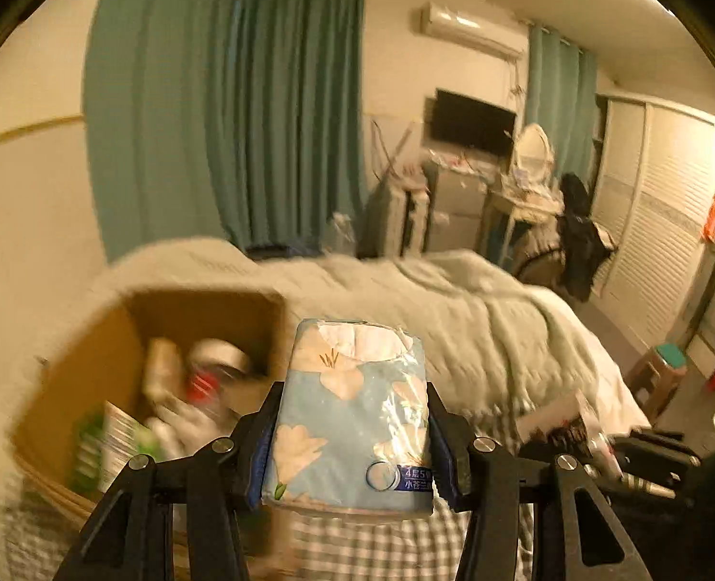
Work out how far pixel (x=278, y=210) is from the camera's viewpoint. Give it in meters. 2.210 meters
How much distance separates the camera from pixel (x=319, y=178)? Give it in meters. 2.109 meters
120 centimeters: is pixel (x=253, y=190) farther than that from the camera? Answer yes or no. yes
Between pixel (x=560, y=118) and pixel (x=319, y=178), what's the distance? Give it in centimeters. 218.6 centimeters
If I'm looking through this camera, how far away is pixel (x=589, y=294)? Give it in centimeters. 143.1 centimeters
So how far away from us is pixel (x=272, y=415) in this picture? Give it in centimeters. 9.0 centimeters
